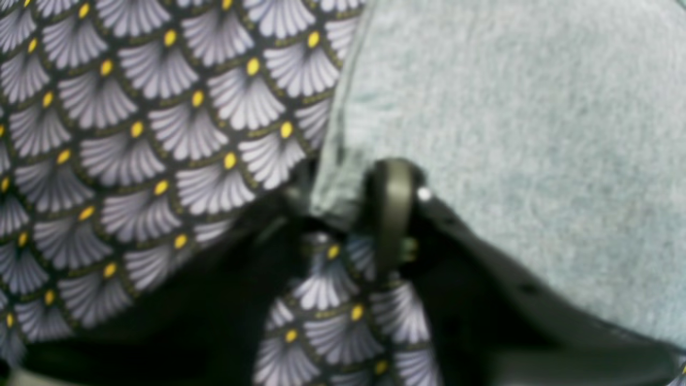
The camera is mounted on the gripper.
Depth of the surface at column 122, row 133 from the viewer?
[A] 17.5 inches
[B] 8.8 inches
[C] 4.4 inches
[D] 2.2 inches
C
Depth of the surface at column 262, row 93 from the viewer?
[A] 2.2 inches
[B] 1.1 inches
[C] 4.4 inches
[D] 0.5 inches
C
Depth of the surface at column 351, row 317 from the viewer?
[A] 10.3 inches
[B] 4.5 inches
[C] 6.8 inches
B
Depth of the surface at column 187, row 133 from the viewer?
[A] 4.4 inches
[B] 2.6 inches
A
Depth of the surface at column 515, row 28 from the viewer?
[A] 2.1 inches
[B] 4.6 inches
B
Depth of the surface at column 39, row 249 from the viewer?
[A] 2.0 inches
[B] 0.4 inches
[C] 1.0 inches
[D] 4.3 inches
D
